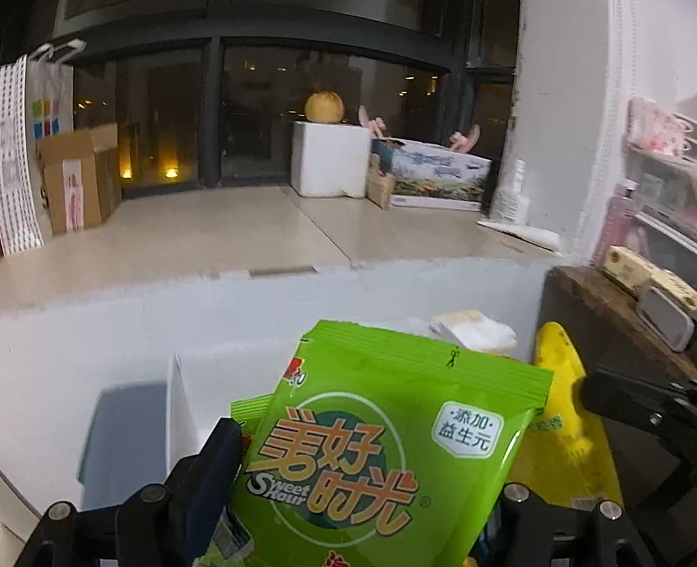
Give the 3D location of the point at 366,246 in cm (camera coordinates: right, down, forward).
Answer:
(2.8, -5.9, 54.8)

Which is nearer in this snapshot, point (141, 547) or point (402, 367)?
point (141, 547)

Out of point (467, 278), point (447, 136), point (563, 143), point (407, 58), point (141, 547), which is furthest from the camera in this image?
point (447, 136)

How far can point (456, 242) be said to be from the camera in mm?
634

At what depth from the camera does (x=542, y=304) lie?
711 millimetres

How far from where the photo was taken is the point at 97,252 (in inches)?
18.02

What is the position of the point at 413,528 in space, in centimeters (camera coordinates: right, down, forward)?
(1.5, 5.4, 6.3)

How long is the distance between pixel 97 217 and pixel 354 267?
540 millimetres

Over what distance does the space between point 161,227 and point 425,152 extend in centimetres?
59.7

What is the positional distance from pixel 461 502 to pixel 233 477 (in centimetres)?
6.4

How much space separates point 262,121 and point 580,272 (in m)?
0.867

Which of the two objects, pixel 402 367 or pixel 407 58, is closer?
pixel 402 367

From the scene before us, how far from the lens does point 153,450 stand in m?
0.306

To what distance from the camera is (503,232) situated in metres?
0.767

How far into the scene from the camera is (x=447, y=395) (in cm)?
7.9

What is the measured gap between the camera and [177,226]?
575mm

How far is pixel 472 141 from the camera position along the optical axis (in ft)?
2.762
